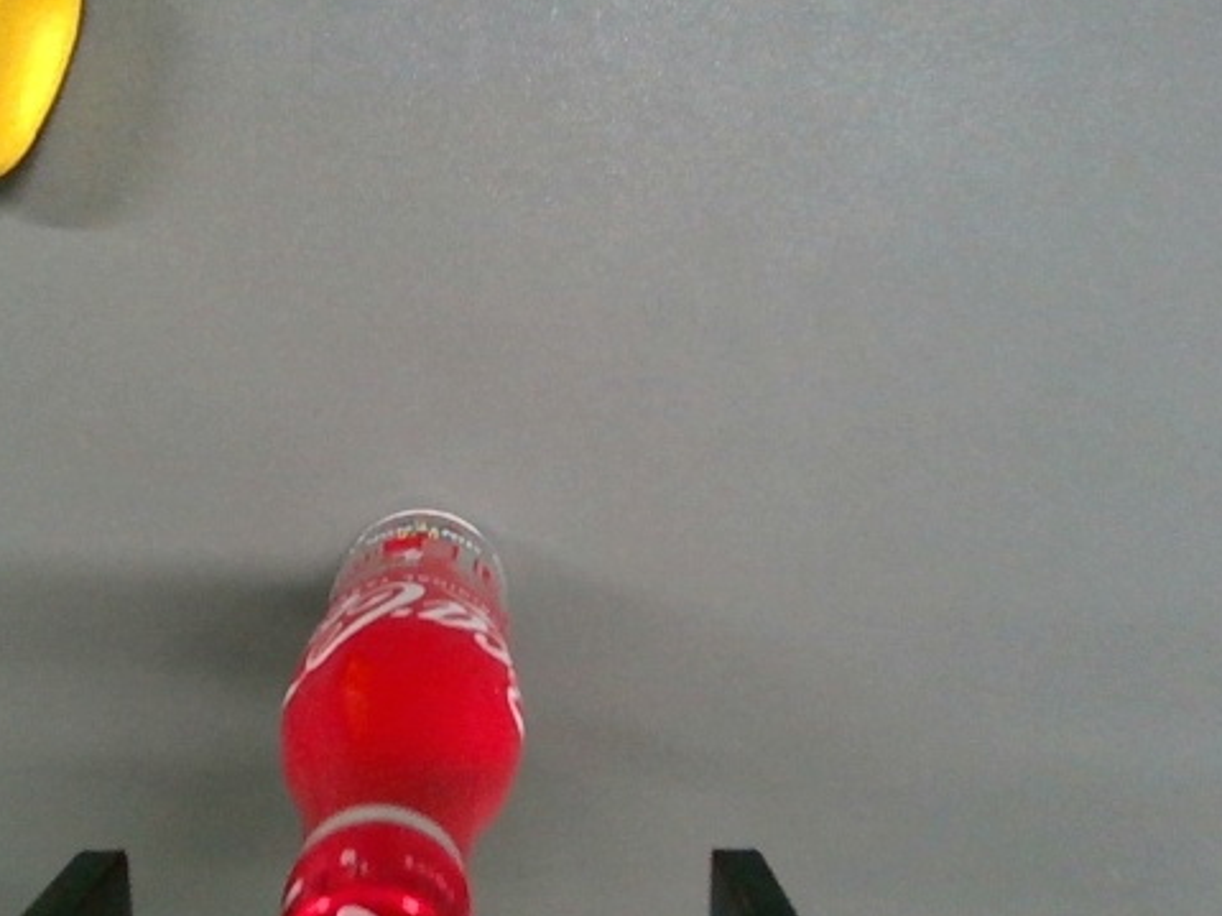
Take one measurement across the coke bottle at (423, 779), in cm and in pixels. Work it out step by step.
Actual size ≈ 4.3 cm
Opposite edges: (288, 776), (515, 782)
Size in the image = √((515 − 288)² + (782 − 776)²) = 227 px
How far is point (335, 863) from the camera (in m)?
0.137
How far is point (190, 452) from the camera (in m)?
0.300
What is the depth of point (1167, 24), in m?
0.279
